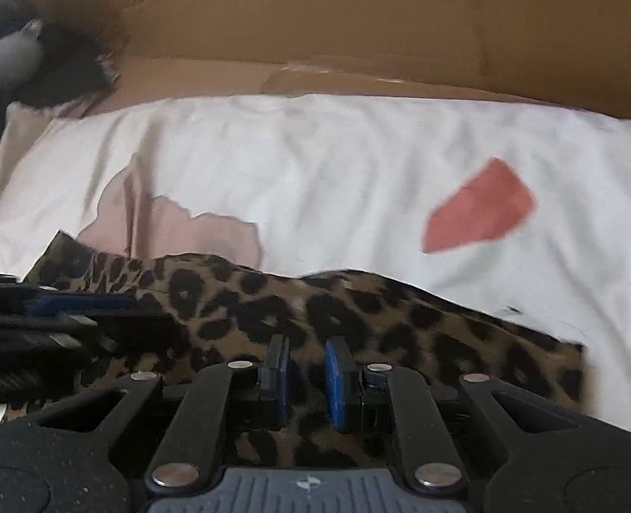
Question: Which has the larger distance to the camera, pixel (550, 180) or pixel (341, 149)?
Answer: pixel (341, 149)

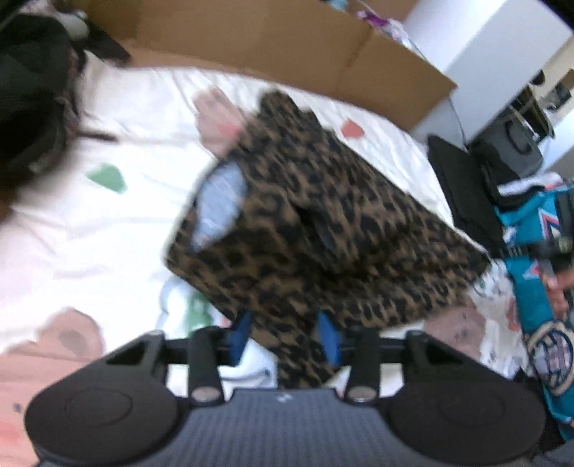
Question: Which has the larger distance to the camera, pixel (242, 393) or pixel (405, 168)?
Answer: pixel (405, 168)

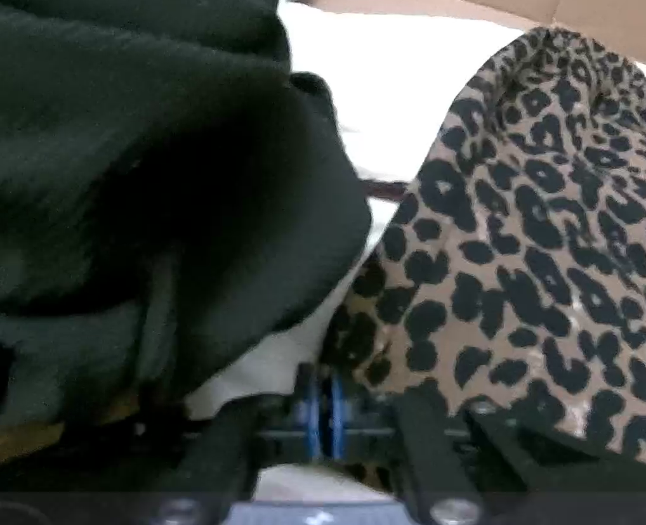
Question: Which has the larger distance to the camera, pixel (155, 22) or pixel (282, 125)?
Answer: pixel (282, 125)

